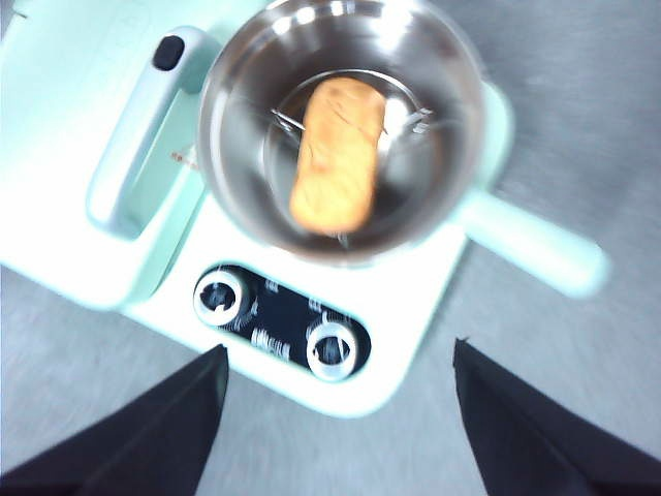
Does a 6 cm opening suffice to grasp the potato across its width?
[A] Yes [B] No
[A] Yes
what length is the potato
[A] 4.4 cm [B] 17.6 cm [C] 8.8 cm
[C] 8.8 cm
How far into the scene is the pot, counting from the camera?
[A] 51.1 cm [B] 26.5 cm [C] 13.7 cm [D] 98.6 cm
[B] 26.5 cm
